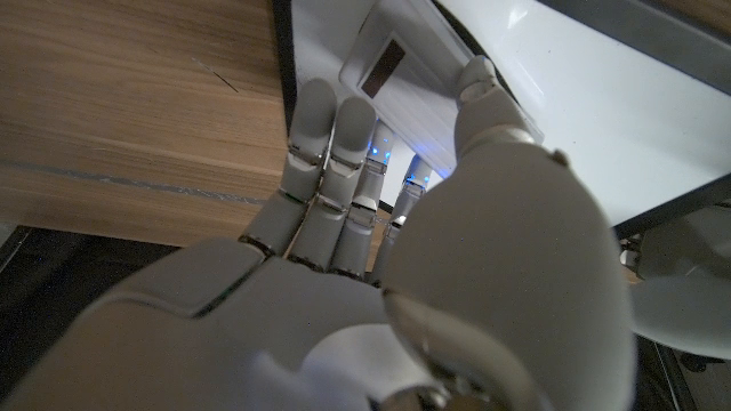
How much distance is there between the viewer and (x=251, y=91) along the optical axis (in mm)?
227

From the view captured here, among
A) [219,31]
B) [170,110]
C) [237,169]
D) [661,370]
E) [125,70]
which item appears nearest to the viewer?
[219,31]

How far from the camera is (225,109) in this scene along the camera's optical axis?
245mm

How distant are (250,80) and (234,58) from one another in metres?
0.018

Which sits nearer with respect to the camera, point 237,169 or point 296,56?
point 296,56

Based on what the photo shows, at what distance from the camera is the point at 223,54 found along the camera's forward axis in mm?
201

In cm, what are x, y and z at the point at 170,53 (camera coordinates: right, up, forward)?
(-15.9, 12.0, 20.3)

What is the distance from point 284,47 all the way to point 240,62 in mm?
43

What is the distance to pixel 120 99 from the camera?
0.800 feet

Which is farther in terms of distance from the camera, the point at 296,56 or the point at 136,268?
the point at 136,268

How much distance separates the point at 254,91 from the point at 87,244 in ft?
2.049

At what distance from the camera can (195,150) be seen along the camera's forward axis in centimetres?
29.7

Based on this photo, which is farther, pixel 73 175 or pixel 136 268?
pixel 136 268

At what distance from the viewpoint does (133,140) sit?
29.0 cm

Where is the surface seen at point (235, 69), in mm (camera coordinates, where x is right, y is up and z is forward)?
(-111, 112, 211)

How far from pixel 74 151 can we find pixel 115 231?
10.99 inches

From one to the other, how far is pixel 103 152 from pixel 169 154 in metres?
0.085

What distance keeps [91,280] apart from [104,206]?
200mm

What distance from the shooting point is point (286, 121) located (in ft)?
0.827

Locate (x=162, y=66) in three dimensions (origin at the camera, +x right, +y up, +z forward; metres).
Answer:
(-0.174, 0.115, 0.213)

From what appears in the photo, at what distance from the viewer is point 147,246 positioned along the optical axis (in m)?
0.566

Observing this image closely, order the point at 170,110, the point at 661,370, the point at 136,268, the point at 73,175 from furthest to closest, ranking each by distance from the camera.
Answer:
the point at 661,370 → the point at 136,268 → the point at 73,175 → the point at 170,110

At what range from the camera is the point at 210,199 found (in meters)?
0.387
